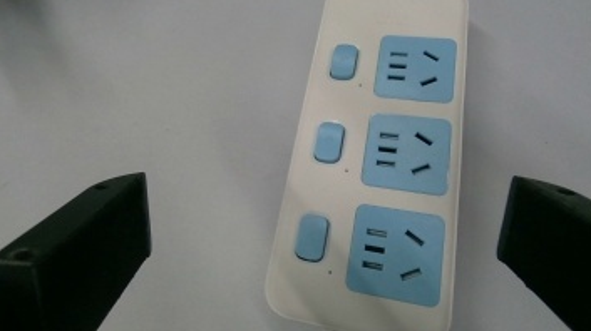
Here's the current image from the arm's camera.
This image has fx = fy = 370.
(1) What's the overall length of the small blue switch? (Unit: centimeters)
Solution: About 1.8 cm
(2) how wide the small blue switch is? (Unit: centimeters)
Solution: About 1.2 cm
